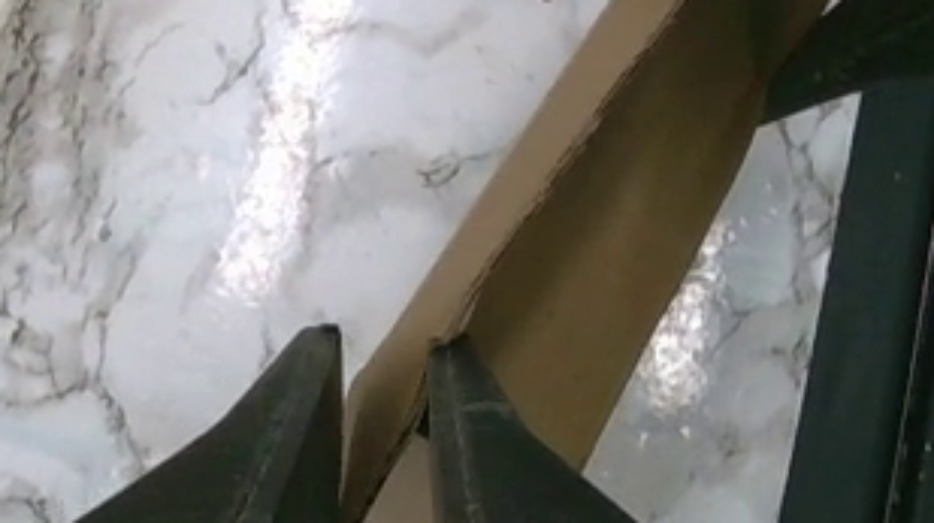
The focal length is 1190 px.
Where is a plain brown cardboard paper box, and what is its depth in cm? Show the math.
Location: (563, 267)
Edge pixels: (512, 150), (688, 268)
Size in the image = √((688 - 512)² + (268 - 150)²) = 212 px
Physical size ≈ 3.3 cm
Distance = focal length × physical size / size in the image = 1190 × 3.3 / 212 = 18.5 cm
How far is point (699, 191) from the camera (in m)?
0.190
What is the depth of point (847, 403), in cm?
35.7
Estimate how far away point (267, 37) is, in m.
0.370
